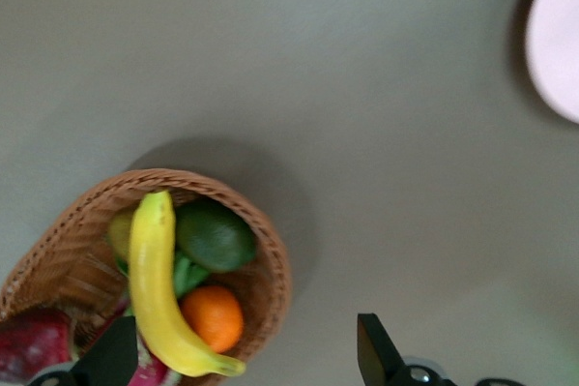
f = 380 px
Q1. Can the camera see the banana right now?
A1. Yep.

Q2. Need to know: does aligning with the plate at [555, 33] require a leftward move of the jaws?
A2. Nope.

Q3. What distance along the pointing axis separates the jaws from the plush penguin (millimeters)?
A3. Not in view.

